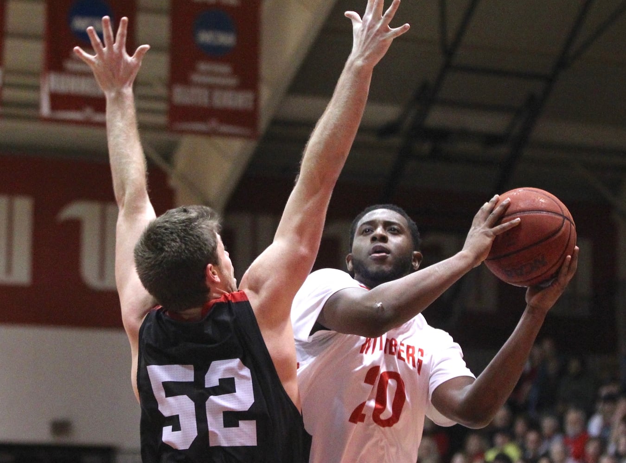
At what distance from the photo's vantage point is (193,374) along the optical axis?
300 cm

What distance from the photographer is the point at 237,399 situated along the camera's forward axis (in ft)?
9.68

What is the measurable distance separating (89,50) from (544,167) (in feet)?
28.3

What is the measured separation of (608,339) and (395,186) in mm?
5364

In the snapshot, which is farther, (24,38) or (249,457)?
(24,38)

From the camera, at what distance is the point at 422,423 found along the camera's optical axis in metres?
3.97

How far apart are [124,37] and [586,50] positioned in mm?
9346

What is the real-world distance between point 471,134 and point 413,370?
374 inches

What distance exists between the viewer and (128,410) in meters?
14.5

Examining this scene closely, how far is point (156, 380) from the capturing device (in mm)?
3025

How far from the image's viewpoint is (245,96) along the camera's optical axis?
9297 millimetres

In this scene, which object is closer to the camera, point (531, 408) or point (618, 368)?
point (531, 408)

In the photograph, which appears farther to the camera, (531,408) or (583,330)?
(583,330)

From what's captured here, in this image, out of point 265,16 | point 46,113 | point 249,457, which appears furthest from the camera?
point 265,16

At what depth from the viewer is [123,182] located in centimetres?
375

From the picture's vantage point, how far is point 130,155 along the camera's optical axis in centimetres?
381

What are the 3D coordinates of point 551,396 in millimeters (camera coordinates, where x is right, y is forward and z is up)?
(3070, 12641, -2131)

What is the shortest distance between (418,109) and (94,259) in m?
5.46

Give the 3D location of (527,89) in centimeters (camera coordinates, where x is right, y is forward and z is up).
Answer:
(281, 1287, 187)

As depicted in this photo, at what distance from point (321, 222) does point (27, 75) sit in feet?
34.0

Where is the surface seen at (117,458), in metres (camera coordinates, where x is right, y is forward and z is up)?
(-2.87, 14.41, -3.34)

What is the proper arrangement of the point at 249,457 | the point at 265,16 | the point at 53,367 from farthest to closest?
the point at 53,367
the point at 265,16
the point at 249,457

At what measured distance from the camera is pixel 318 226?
310cm
